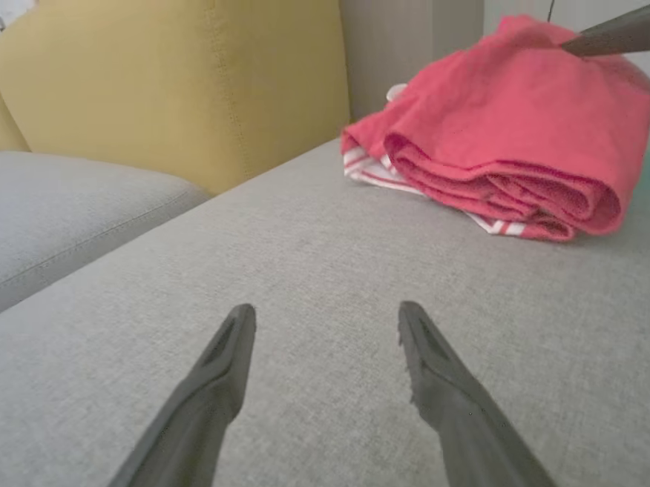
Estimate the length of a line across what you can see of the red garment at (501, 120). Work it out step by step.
Physical size ≈ 16.9 cm
Endpoints: (409, 83), (638, 175)
Size in pixels = √((638 - 409)² + (175 - 83)²) = 247 px
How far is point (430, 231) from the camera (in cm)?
22.7
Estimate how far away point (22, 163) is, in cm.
76.5
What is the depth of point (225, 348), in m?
0.087
